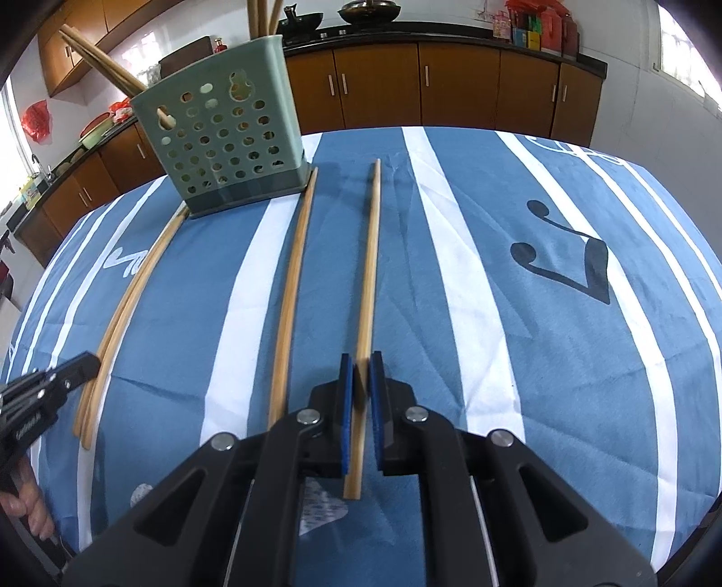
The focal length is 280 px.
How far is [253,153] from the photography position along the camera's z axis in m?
0.200

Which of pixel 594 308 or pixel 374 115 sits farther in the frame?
pixel 374 115

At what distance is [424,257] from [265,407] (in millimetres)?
127

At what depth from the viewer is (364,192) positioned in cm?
22.2

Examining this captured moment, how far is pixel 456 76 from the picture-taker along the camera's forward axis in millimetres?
948

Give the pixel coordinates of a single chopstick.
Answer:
(368, 294)

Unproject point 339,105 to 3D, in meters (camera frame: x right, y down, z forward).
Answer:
(-0.098, -0.890, 1.090)

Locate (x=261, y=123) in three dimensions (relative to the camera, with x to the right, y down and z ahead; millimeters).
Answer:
(-77, -134, 178)

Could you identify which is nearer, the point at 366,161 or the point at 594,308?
the point at 594,308

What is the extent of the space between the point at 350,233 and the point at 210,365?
12.6 cm

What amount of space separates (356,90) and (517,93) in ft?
2.738

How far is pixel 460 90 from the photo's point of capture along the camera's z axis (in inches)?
39.64

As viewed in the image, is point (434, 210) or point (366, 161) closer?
point (434, 210)

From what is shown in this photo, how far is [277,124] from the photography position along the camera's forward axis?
181 millimetres

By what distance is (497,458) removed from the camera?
0.057 meters

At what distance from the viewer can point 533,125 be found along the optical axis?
1.102 metres

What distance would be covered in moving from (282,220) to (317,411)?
0.168 meters

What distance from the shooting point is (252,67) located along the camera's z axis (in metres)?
0.136
